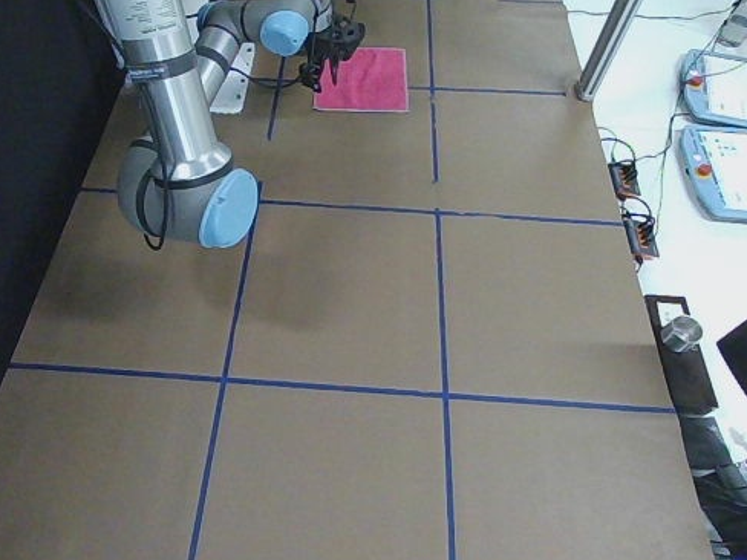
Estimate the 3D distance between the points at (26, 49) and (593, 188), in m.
1.253
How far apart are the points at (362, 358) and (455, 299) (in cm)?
22.5
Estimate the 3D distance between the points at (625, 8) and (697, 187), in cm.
48.2
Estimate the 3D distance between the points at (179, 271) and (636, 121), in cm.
126.3
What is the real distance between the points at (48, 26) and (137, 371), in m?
0.771
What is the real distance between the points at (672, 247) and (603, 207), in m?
0.221
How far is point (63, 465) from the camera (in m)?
0.941
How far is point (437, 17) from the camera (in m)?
1.642
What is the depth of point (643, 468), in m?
0.936
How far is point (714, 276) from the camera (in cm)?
126.7
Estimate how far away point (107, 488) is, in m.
0.921
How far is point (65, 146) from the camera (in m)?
1.375
